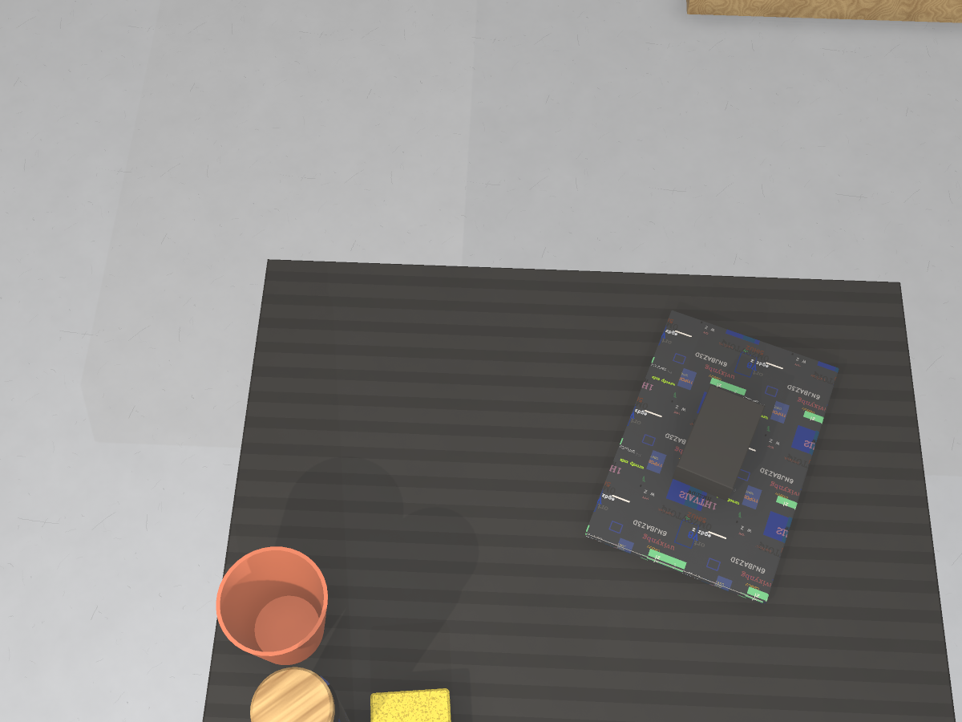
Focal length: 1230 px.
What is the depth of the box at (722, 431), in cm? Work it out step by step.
Actual size ≈ 8.7 cm
Edge pixels: (700, 489), (737, 395)
Size in pixels = sqrt((737 - 700)^2 + (489 - 395)^2) = 101 px
Distance = focal length * actual size / size in pixels = 1230 * 8.7 / 101 = 106.0 cm
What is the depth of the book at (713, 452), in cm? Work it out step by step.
Actual size ≈ 15.6 cm
Edge pixels: (629, 420), (802, 487)
Size in pixels = sqrt((802 - 629)^2 + (487 - 420)^2) = 186 px
Distance = focal length * actual size / size in pixels = 1230 * 15.6 / 186 = 103.2 cm
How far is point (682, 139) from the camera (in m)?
2.06
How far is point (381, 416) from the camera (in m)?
1.09
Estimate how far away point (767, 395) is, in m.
1.08
